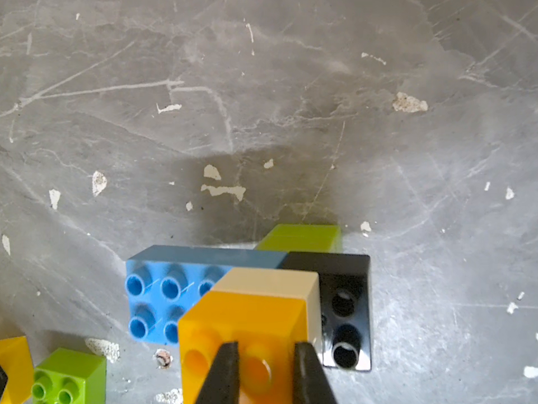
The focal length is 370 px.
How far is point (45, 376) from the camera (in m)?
0.200
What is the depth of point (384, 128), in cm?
17.5
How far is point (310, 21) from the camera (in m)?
0.177
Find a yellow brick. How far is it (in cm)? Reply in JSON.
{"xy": [263, 322], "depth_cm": 8.9}
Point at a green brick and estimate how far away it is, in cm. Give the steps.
Location: (69, 376)
Edge pixels: (31, 390), (105, 395)
Size in pixels = sqrt((105 - 31)^2 + (395 - 390)^2) = 74 px
Real size: about 3.9 cm
Distance = focal length * real size / size in pixels = 370 * 3.9 / 74 = 19.5 cm
